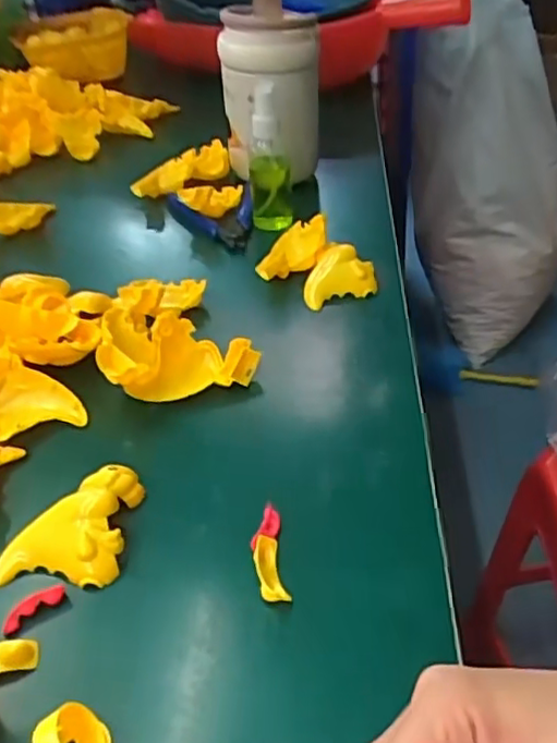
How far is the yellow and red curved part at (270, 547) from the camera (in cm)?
33.8
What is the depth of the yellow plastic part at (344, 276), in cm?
53.3
